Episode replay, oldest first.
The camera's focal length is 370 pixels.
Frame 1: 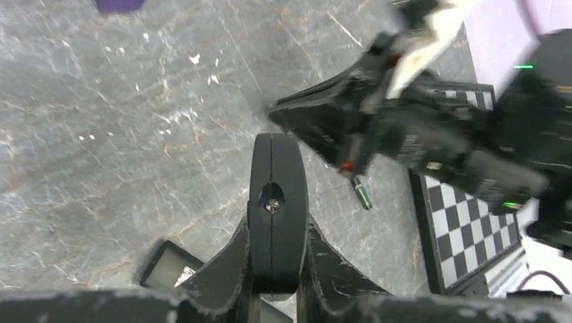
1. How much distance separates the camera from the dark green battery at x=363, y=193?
Approximately 17.9 inches.
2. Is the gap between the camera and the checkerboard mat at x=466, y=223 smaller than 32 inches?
Yep.
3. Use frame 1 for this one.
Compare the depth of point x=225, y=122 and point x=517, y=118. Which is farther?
The farther one is point x=225, y=122.
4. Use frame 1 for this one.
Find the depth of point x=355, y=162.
Roughly 11.0 inches from the viewpoint.
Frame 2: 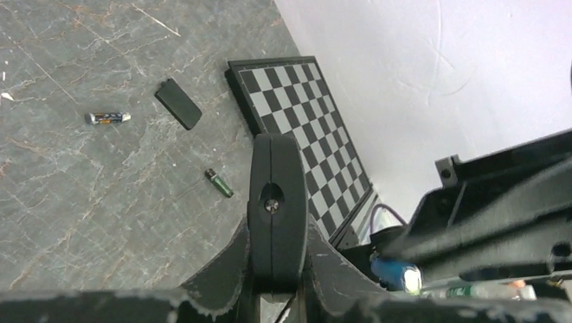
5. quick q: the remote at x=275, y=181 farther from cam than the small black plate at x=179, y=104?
Nope.
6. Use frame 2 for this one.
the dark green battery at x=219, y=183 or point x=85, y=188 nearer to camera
Point x=85, y=188 is closer to the camera.
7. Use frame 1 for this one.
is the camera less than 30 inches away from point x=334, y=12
Yep.
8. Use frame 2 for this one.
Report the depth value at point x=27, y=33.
Approximately 12.6 inches.
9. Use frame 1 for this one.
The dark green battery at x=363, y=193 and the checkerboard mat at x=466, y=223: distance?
That's roughly 9.1 inches.
